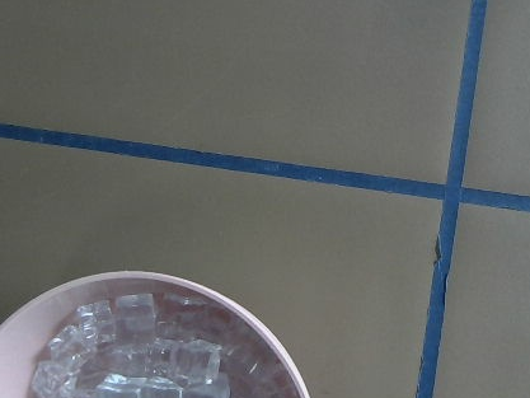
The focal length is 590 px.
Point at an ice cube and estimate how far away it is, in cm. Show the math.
Location: (135, 308)
Endpoints: (135, 295), (135, 343)
Size in pixels = 343 − 295 = 48 px
Real size ≈ 2.8 cm
Distance from the camera = focal length × real size ÷ size in pixels = 590 × 2.8 ÷ 48 = 34.4 cm
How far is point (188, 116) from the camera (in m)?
0.411
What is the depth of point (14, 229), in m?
0.417
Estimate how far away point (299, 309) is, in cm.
39.0
